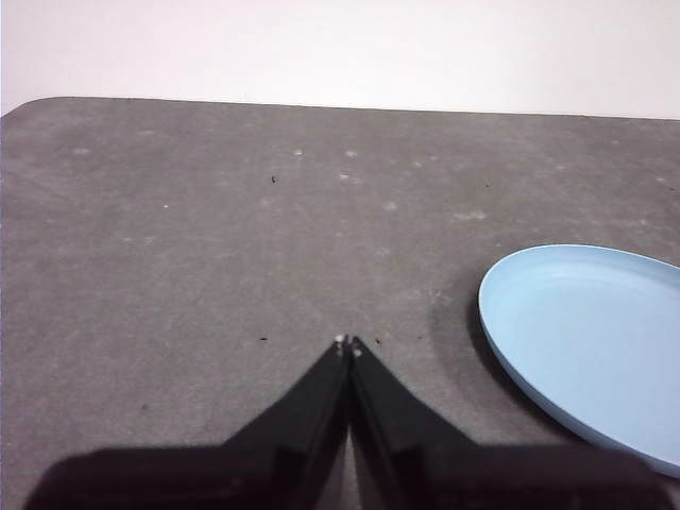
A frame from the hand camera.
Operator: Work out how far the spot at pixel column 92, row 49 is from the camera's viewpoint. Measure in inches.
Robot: The camera is 26.9 in from the spot at pixel column 92, row 49.
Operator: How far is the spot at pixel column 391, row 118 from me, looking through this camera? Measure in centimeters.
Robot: The camera is 72.9 cm from the spot at pixel column 391, row 118.
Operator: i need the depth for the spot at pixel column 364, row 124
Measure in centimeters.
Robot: Maybe 69.7 cm.
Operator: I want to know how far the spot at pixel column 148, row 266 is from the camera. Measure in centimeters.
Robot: I'd estimate 36.5 cm.
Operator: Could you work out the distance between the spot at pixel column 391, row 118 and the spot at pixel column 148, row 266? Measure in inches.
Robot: I'd say 18.7 in.
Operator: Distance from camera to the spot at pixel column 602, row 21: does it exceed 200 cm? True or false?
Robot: false
